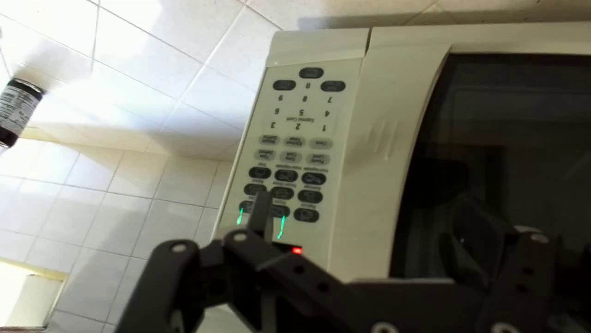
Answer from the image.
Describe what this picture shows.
A robot gripper is in front of a light-coloured microwave with a keypad, with white tiles and a dark labelled container nearby.

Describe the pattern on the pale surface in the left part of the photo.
A grid of square tiles

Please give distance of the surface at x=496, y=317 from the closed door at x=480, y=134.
17 centimeters

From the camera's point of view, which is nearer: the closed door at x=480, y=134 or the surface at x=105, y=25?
The closed door at x=480, y=134

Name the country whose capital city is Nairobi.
Nairobi is the capital of Kenya.

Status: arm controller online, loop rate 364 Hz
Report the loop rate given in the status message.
364 Hz

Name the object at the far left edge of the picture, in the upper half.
A dark jar or bottle with a label

